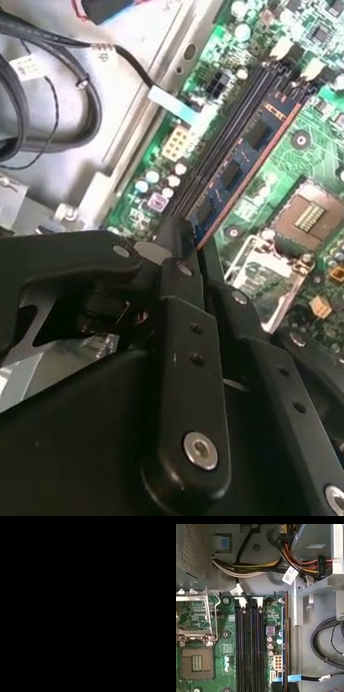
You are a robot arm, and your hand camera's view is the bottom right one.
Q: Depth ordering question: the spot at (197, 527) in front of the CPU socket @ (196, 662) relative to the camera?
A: yes
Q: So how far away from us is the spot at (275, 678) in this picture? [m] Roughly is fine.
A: 0.28 m
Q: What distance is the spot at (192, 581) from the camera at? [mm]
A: 219 mm
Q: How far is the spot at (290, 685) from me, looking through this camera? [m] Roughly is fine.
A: 0.15 m
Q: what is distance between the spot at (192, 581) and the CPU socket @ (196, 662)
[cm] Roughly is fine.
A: 12 cm
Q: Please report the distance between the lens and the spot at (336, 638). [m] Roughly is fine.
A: 0.30 m
